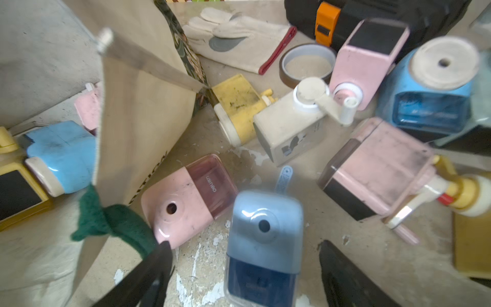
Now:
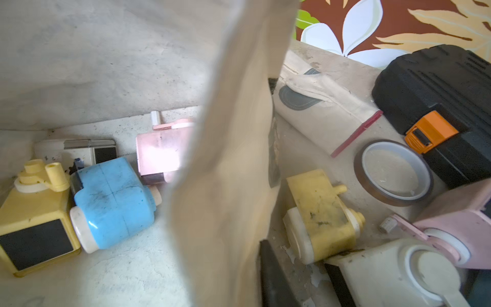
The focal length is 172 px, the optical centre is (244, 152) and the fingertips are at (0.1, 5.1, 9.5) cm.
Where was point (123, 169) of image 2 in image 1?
[72, 127]
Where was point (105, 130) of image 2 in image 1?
[51, 119]
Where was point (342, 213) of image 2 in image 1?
[255, 96]
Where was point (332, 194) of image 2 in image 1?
[247, 86]
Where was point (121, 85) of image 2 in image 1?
[45, 59]
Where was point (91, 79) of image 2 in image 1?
[13, 57]
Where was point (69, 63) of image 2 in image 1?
out of view
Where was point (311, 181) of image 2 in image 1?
[231, 83]
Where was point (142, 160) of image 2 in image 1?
[85, 119]
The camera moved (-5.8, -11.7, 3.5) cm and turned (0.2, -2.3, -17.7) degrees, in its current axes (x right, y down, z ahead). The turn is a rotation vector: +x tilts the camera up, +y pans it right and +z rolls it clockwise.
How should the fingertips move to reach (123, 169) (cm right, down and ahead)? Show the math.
In image 1: (72, 127)
Lens distortion: small
With the camera's turn undone = (72, 127) rotated by (-0.2, 2.3, 17.7) degrees = (100, 80)
Shift in y = 80 − 169 = -89 px
Pixels from centre = 80 − 152 = -72 px
Depth = (focal length × move down − pixels from centre × move ahead) / shift = (172 × (-11.7) − (-72) × 3.5) / (-89) = (-2012.4 − (-252)) / (-89) = -1760.4 / (-89) = 19.8 cm
Right of the camera ≈ -13.9 cm
Down from the camera ≈ 1.8 cm
From the fingertips = (right, down, depth) − fingertips = (-13.9, 1.8, 19.8) − (0.1, 5.1, 9.5) = (-14.0, -3.3, 10.3) cm
If I closed now, would that point be between the fingertips? no
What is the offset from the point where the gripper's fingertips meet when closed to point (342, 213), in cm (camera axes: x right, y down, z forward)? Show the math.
In image 1: (255, 96)
Lens distortion: small, but non-square pixels can throw off triangulation
Depth by eye ≈ 18.4 cm
Right of the camera ≈ 10.5 cm
Down from the camera ≈ 6.0 cm
From the fingertips = (right, down, depth) − fingertips = (10.5, 6.0, 18.4) − (0.1, 5.1, 9.5) = (10.4, 0.9, 8.9) cm
If I closed now, would that point be between the fingertips? no
